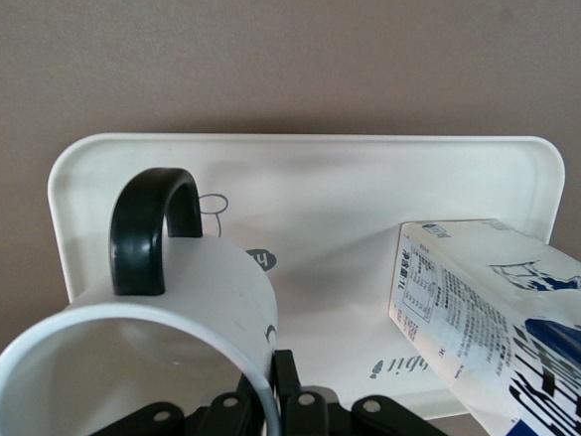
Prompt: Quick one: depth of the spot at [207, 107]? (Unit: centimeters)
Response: 20.9 centimeters

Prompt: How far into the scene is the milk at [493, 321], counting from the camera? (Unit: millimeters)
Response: 176 millimeters

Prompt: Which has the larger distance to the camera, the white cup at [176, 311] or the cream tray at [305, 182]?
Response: the cream tray

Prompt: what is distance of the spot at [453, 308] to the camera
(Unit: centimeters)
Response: 20.4 centimeters

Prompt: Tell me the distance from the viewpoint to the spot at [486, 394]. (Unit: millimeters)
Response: 182 millimeters

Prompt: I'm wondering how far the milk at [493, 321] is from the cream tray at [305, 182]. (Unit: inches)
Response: 4.8 inches

